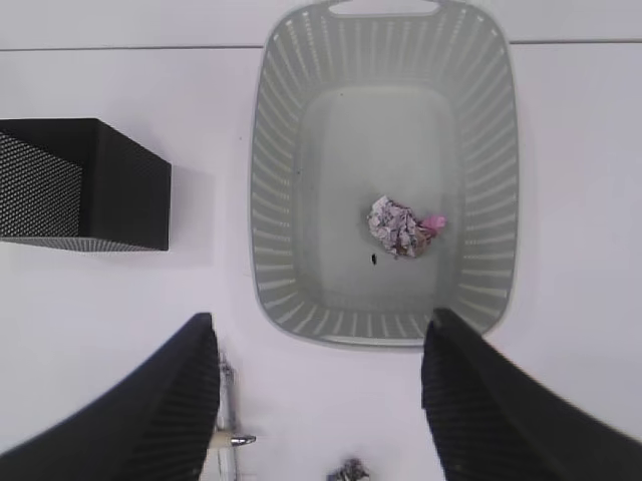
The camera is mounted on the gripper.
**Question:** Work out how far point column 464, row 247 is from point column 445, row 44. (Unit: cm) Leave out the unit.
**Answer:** 14.1

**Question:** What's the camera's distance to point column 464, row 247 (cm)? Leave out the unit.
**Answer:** 35.7

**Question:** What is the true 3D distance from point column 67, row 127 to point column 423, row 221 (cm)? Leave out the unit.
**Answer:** 24.2

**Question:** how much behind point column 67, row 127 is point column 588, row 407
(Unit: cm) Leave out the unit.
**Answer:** 5.2

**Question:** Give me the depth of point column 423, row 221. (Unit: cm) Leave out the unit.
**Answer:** 36.1

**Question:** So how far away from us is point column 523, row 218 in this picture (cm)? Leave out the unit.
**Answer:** 37.0

